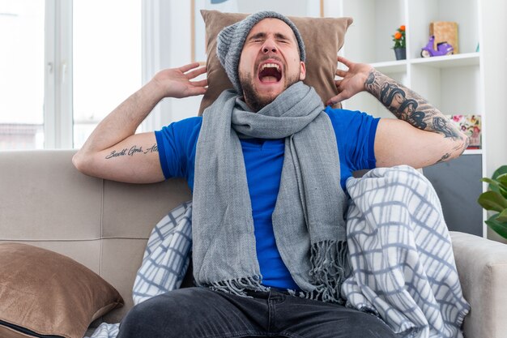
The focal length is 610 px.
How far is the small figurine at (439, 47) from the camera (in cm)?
328.1
